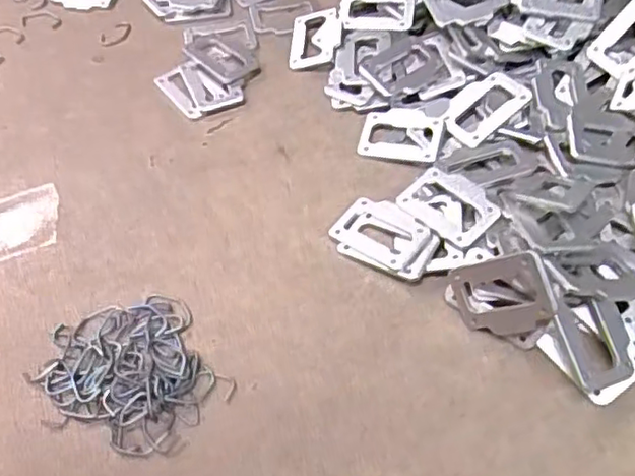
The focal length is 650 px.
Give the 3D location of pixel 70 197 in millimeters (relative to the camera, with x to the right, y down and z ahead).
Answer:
(-153, -25, 396)

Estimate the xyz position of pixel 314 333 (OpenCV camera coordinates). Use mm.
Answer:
(-2, 50, 344)

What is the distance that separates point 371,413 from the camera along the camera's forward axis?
320 mm

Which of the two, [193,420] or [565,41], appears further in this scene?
[565,41]

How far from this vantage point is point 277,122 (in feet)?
1.429

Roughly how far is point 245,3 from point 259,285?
0.848 feet

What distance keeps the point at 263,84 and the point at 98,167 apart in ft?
0.422

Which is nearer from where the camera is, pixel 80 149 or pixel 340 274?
pixel 340 274

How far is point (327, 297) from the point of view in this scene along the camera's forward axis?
357 mm

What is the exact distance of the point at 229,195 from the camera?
39.4 centimetres

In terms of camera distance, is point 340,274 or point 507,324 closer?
point 507,324

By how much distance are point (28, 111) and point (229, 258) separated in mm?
189

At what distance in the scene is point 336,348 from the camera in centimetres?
34.0

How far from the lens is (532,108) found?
42.0 cm

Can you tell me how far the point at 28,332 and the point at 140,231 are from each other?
0.083 metres

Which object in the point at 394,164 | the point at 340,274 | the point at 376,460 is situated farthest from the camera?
the point at 394,164

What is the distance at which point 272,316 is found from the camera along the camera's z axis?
350 millimetres

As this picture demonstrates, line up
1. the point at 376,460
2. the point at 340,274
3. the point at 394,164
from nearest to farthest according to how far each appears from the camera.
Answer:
the point at 376,460
the point at 340,274
the point at 394,164

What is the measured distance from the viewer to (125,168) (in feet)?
1.341

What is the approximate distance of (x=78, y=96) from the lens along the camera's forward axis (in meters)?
0.450

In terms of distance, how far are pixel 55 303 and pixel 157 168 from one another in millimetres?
108

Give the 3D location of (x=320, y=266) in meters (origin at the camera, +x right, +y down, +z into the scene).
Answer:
(0.002, 0.016, 0.369)

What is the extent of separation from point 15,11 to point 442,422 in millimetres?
434
